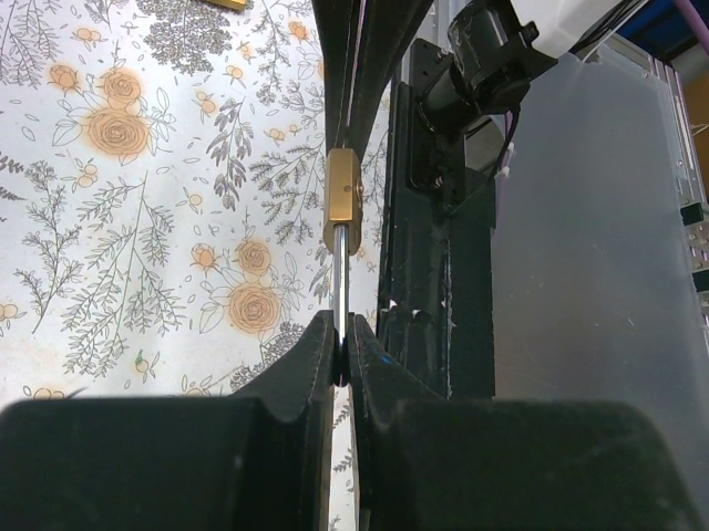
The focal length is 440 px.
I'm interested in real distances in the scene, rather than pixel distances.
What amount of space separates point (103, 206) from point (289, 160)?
0.156 m

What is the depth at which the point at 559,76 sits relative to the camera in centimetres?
61.8

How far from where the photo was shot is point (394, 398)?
3.06 inches

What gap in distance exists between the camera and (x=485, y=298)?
0.440 m

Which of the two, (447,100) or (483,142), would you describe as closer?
(447,100)

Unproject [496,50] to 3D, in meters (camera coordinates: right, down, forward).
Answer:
(0.123, -0.179, 0.352)

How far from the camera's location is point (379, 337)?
0.381 m

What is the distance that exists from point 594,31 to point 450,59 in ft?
0.960

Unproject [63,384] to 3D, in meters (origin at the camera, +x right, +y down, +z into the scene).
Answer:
(-0.180, 0.073, 0.274)

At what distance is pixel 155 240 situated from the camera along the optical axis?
1.056ft

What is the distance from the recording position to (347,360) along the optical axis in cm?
12.2

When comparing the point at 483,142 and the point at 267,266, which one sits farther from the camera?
the point at 483,142

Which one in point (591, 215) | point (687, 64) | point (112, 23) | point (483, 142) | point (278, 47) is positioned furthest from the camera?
point (687, 64)

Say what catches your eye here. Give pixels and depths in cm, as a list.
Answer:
- silver shackle (341,271): 13.4 cm
- small brass padlock (342,205): 13.2 cm

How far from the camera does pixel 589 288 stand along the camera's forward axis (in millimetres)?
518

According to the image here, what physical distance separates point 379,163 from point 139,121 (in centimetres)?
21.7

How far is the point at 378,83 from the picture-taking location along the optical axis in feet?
0.422

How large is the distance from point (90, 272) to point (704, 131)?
7.412ft
